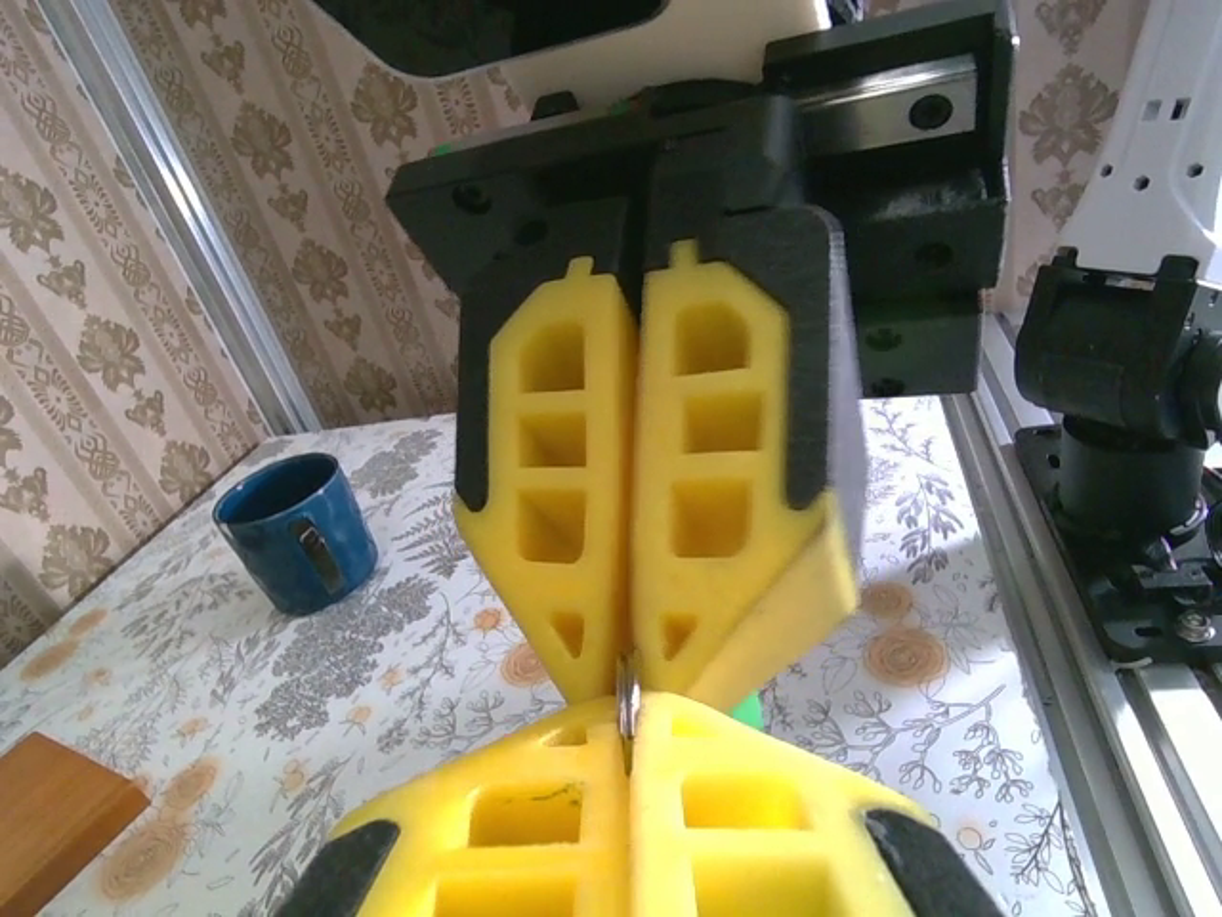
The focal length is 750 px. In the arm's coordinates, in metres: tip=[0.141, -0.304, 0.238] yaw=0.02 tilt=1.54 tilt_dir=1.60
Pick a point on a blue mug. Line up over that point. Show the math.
Blue mug: at (291, 516)
Going straight down, the gripper lands at: (631, 732)
Gap right in the picture ≈ -0.257 m
Gap up in the picture ≈ 0.342 m
Picture right, in the arm's axes = (cos(yaw), sin(yaw)) = (cos(0.02), sin(0.02)) = (1.000, 0.020)
Picture up, in the arm's axes = (-sin(yaw), cos(yaw)) = (-0.020, 1.000)
Move = gap right × picture right + gap up × picture up = -0.257 × (1.000, 0.020) + 0.342 × (-0.020, 1.000) = (-0.264, 0.337) m
New position = tip + move = (0.141, -0.304) + (-0.264, 0.337) = (-0.123, 0.033) m
Length of the move = √((-0.264)² + 0.337²) = 0.428 m
Lined up to begin with (within 0.02 m)? 0.428 ≥ 0.02, so no
